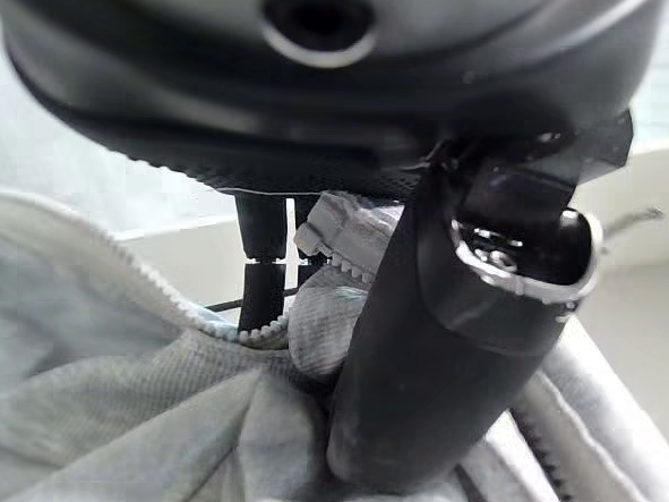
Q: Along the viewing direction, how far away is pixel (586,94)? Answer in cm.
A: That's 5.3 centimetres.
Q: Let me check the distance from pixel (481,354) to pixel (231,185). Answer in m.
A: The distance is about 0.066 metres.
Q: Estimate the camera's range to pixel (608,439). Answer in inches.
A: 3.5 inches from the camera.
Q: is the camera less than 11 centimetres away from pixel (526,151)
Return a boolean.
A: true
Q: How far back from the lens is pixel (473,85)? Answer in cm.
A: Estimated at 5.0 centimetres.
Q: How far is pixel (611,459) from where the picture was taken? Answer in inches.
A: I'd estimate 3.4 inches.
